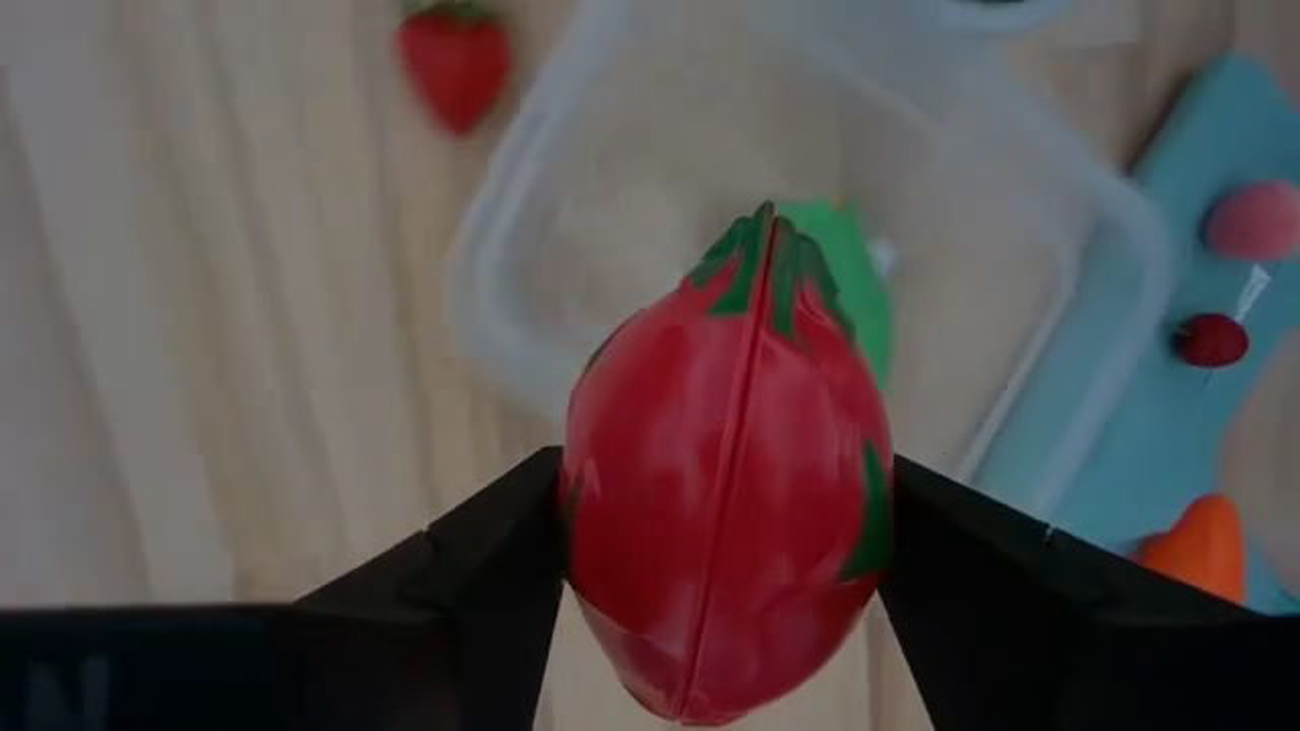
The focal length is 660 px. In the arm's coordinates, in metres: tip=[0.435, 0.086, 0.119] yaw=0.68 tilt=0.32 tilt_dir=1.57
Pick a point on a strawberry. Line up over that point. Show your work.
Strawberry: pixel (453, 41)
Going straight down, the gripper lands at: (715, 485)
Error right in the image ≈ -0.047 m
Error up in the image ≈ 0.101 m
Image right, in the arm's axes = (cos(yaw), sin(yaw)) = (cos(0.68), sin(0.68)) = (0.778, 0.629)
Image up, in the arm's axes = (-sin(yaw), cos(yaw)) = (-0.629, 0.778)
Move = error right × image right + error up × image up = -0.047 × (0.778, 0.629) + 0.101 × (-0.629, 0.778) = (-0.100, 0.049) m
New position = tip + move = (0.435, 0.086) + (-0.100, 0.049) = (0.335, 0.135) m
Length of the move = √((-0.100)² + 0.049²) = 0.111 m
Already lined up (within 0.02 m)? 0.111 ≥ 0.02, so no
